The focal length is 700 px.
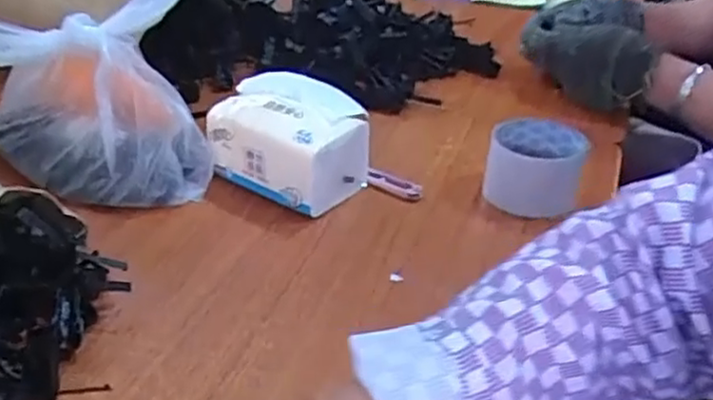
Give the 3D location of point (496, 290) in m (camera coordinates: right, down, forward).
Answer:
(0.068, 0.045, 0.350)

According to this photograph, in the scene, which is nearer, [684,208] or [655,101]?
[684,208]

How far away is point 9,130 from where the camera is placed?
64.8cm

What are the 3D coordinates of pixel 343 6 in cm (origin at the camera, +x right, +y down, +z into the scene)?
(-1.9, -24.3, 89.2)

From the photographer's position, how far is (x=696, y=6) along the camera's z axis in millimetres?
934

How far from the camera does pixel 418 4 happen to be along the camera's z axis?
1.17 meters

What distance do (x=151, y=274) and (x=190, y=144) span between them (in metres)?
0.14

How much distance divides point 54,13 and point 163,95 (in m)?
0.30

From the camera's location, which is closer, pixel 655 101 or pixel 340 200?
pixel 340 200

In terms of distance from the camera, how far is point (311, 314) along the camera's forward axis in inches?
20.34

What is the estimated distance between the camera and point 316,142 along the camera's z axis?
59.5cm

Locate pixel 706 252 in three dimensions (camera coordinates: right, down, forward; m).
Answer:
(0.154, 0.024, 0.323)

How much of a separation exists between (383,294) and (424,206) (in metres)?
0.13

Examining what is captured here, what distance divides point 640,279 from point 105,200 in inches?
17.80

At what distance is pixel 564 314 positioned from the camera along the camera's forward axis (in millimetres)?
339

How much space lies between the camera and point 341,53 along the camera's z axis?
0.86 m

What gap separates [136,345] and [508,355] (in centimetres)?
26.9

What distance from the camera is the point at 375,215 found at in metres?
0.64

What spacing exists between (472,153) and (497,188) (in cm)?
10.2

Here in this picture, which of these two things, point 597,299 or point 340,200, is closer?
point 597,299

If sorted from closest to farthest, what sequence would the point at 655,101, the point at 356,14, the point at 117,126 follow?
1. the point at 117,126
2. the point at 655,101
3. the point at 356,14

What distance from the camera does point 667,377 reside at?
34.5 centimetres

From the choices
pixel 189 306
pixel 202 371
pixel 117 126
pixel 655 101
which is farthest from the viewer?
pixel 655 101
